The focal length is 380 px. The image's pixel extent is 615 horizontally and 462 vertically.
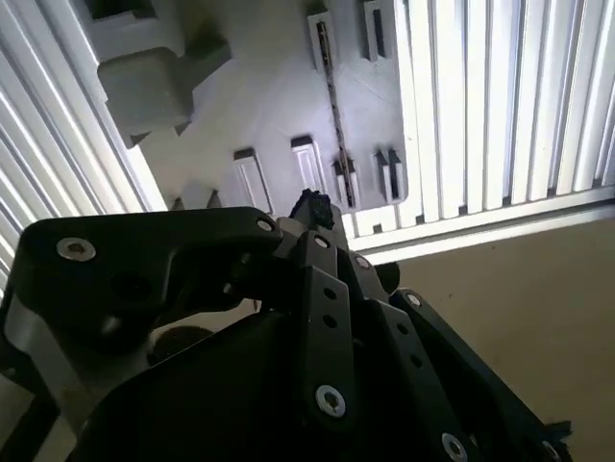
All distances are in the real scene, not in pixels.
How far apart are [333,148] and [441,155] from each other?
0.305 ft

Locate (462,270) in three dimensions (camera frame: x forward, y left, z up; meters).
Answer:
(1.383, -0.571, -0.149)

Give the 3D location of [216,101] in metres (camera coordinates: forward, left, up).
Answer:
(0.282, 0.067, 0.096)

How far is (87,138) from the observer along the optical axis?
0.300 meters

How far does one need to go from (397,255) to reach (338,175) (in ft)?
0.385

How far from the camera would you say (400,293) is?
0.368 feet

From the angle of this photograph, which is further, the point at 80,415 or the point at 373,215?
the point at 373,215

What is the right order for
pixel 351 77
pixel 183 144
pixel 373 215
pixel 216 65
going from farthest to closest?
pixel 373 215 → pixel 183 144 → pixel 351 77 → pixel 216 65

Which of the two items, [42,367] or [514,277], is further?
[514,277]

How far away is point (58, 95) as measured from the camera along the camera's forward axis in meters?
0.283

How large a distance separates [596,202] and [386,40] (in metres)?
0.262

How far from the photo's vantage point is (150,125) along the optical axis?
0.156 meters

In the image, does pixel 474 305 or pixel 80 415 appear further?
pixel 474 305

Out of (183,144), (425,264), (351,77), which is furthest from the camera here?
(425,264)

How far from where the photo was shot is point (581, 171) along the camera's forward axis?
330 millimetres

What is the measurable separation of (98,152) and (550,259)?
1.490 metres

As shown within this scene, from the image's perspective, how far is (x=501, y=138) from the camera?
31.1 centimetres

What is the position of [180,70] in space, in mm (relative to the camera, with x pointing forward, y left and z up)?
(153, 51, 65)

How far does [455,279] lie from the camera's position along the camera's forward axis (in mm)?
1404

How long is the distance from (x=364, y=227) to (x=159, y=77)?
0.242m

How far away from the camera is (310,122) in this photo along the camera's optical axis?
0.960 ft

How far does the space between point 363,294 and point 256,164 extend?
0.216 meters

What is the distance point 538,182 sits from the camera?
0.334 meters
